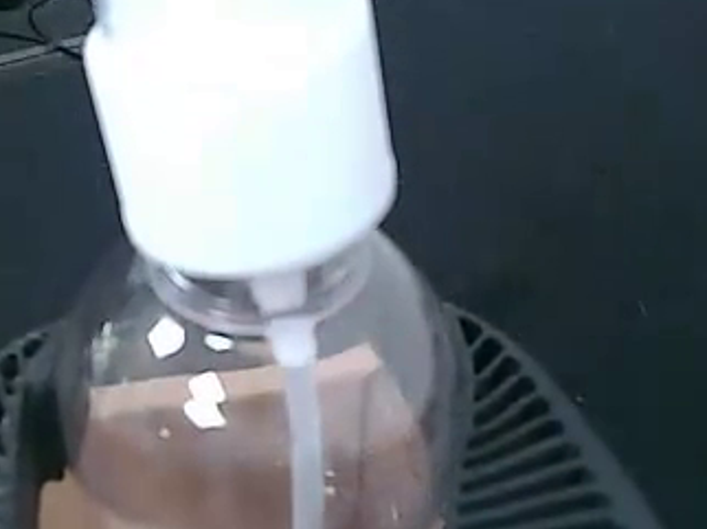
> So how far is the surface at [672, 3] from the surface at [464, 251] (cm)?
10.6
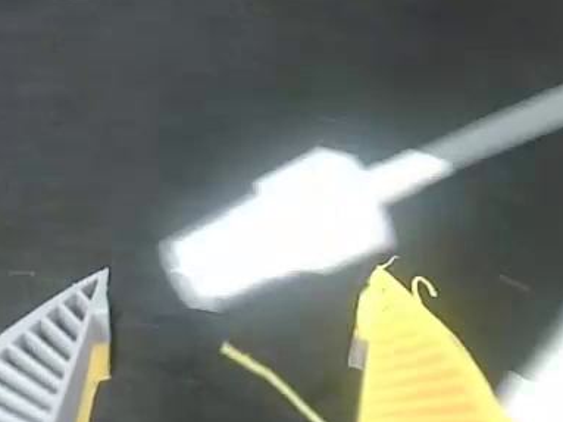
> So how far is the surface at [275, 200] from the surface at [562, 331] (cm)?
7.6
